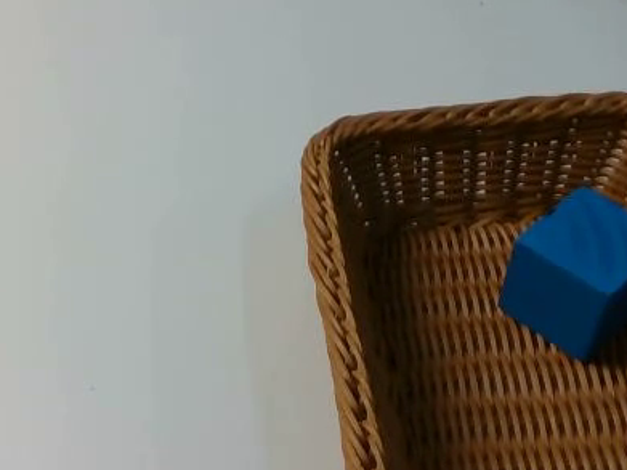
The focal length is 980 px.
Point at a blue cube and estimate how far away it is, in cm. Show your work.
Location: (586, 267)
Edges: (539, 335), (620, 207)
Size in the image = √((620 - 539)² + (335 - 207)²) = 151 px
Physical size ≈ 7.0 cm
Depth = focal length · physical size / size in the image = 980 · 7.0 / 151 = 45.4 cm
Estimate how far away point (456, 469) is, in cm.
44.6
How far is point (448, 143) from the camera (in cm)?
51.9
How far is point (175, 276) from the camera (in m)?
0.549
